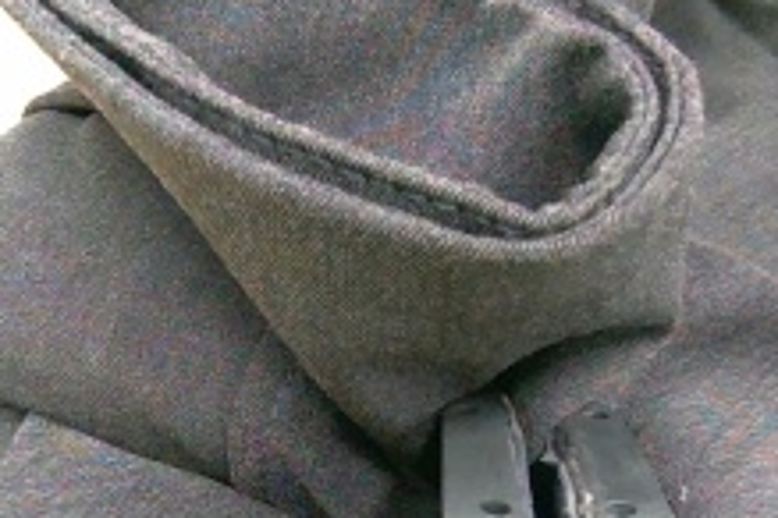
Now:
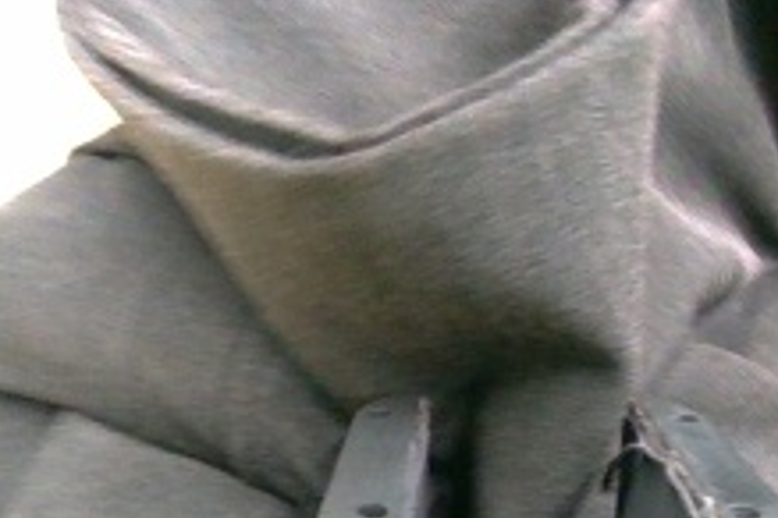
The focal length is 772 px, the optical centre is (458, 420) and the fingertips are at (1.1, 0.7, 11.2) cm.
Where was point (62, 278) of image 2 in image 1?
[31, 272]
